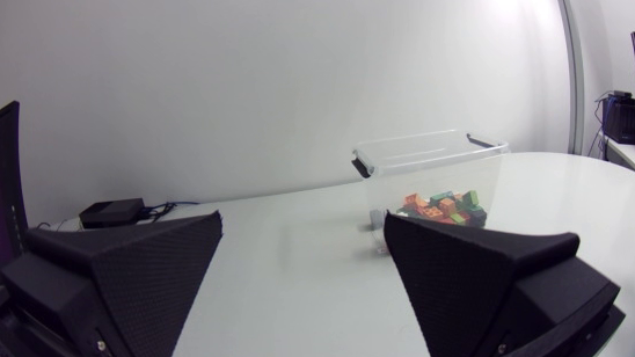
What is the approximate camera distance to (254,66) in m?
0.695

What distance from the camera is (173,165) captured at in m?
0.762

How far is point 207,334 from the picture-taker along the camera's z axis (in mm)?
312

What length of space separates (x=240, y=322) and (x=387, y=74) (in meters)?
0.749

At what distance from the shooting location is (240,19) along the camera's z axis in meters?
0.641

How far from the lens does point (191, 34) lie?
635mm

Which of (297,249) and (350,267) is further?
(297,249)

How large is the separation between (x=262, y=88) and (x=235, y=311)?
0.593 meters

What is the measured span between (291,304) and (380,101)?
631 mm

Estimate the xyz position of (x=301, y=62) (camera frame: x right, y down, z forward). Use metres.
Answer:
(-0.043, -0.337, 0.708)

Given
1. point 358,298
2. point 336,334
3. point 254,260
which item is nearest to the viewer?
point 336,334

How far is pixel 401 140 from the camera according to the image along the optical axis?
1.796 ft

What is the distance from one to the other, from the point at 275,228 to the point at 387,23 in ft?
2.232

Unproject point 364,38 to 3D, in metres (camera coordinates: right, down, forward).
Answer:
(0.147, -0.416, 0.702)

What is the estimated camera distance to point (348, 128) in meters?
0.788

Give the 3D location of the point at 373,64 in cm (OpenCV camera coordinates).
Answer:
(17.5, -34.2, 73.2)

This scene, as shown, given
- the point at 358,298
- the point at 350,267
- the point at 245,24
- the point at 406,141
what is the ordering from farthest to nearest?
the point at 245,24
the point at 406,141
the point at 350,267
the point at 358,298

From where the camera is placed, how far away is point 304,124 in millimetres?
769

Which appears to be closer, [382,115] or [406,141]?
[406,141]

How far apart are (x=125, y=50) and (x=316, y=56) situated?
637 millimetres

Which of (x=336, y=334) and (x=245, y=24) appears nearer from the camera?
(x=336, y=334)

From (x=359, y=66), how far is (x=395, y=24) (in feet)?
0.622

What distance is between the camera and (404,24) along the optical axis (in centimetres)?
69.8
